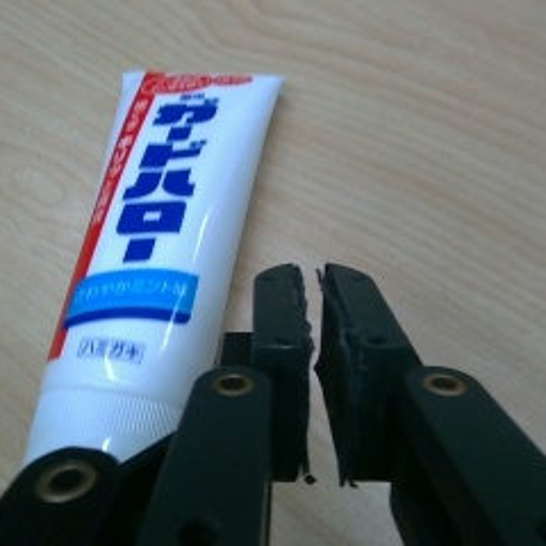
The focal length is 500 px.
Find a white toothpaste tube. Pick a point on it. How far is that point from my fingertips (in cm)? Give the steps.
Where the fingertips would meet: pixel (306, 301), depth: about 11.2 cm
White toothpaste tube: pixel (139, 324), depth: about 12.5 cm
Ahead = object depth - fingertip depth = 12.5 - 11.2 = 1.3 cm
Right of the fingertips: about -4.1 cm
Down from the fingertips: about 0.7 cm
Distance = sqrt(ahead^2 + right^2 + down^2) = sqrt(1.3^2 + (-4.1)^2 + 0.7^2) = 4.4 cm
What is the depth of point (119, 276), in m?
0.130
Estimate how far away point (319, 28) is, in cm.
20.8
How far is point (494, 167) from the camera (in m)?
0.175
